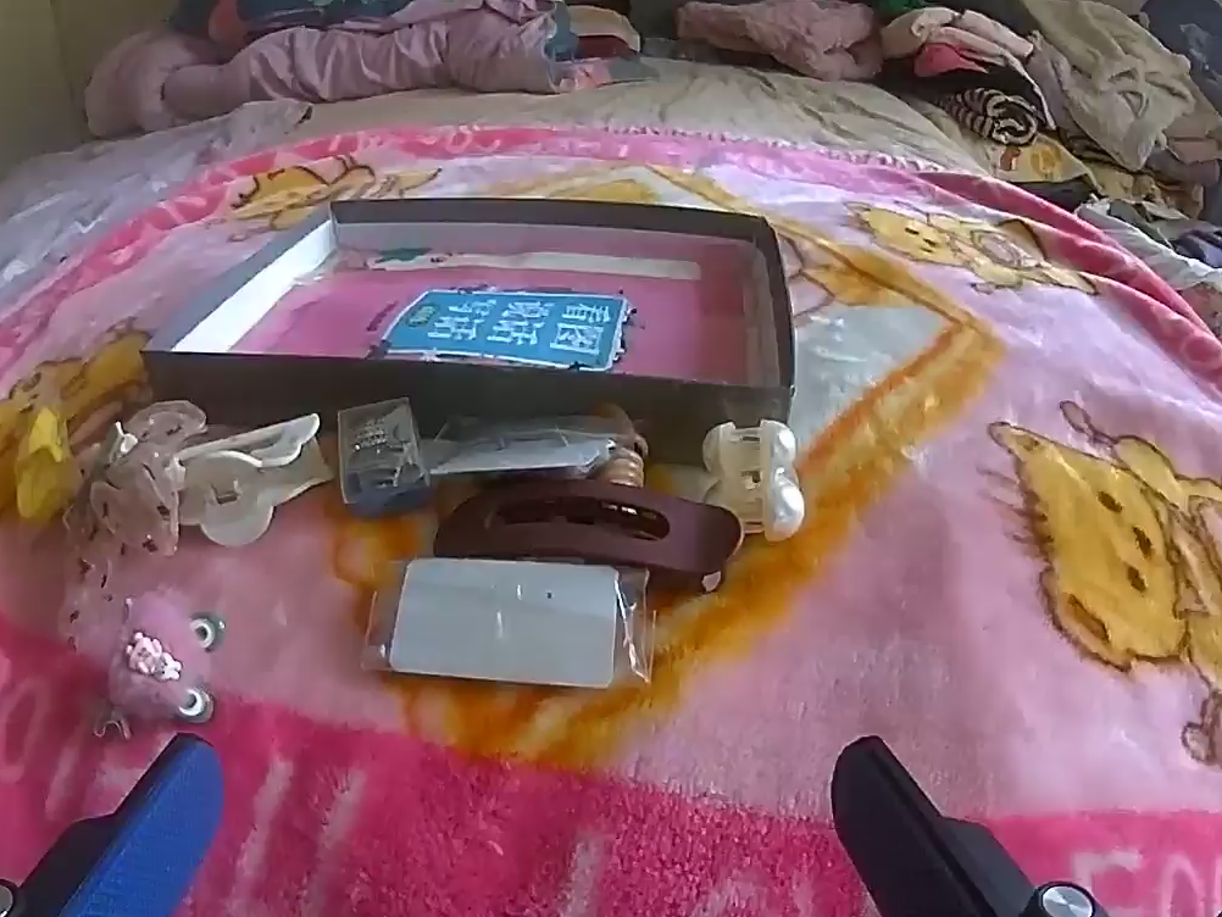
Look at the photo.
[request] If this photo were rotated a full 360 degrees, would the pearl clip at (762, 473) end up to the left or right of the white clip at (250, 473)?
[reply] right
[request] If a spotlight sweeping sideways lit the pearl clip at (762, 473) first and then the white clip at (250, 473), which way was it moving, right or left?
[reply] left
